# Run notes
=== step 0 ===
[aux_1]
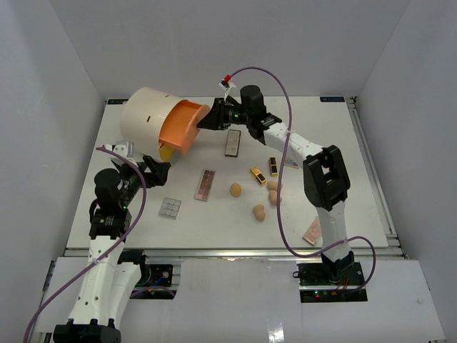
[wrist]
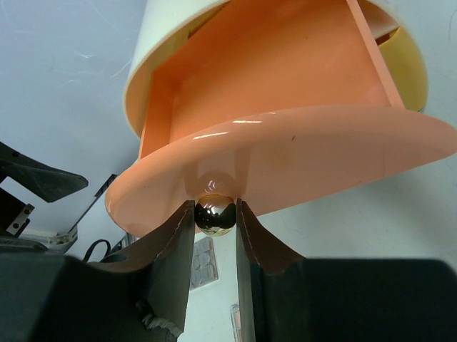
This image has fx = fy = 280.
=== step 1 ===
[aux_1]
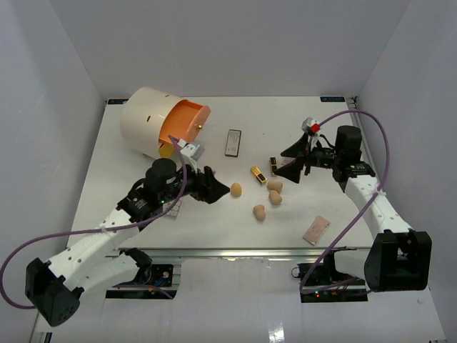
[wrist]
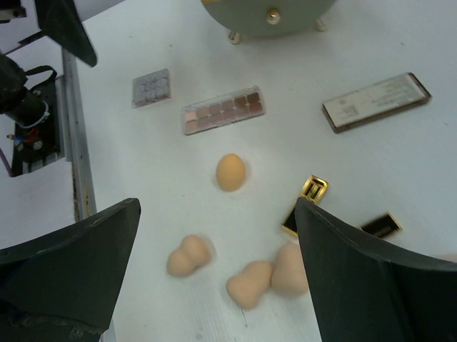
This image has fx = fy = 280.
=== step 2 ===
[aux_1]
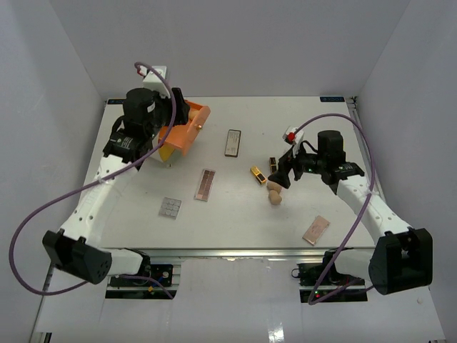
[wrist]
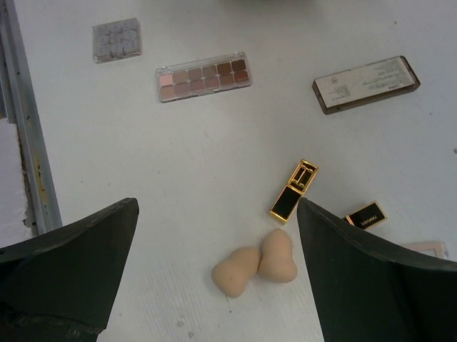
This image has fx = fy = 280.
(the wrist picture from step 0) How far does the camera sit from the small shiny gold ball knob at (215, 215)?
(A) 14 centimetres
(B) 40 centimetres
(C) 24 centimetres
(A) 14 centimetres
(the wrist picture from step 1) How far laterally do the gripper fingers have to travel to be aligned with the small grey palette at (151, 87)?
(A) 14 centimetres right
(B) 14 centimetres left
(B) 14 centimetres left
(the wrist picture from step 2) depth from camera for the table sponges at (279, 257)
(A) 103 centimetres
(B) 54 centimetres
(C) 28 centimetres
(C) 28 centimetres
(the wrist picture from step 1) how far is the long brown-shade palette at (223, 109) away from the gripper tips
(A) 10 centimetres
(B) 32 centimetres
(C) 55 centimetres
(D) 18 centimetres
(B) 32 centimetres
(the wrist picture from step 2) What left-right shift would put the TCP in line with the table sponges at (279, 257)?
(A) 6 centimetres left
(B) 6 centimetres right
(B) 6 centimetres right
